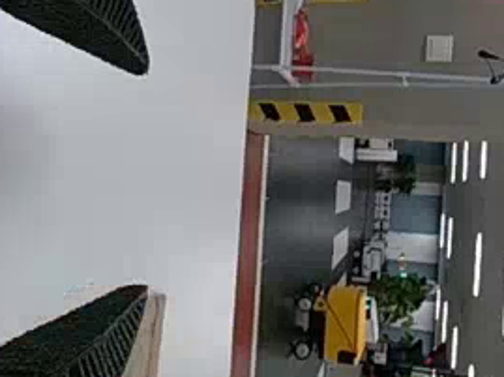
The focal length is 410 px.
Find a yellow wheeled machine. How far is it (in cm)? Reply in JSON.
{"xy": [334, 306], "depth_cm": 433.2}
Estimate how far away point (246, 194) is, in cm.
289.6
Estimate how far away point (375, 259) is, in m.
9.667
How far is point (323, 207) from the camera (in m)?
5.757
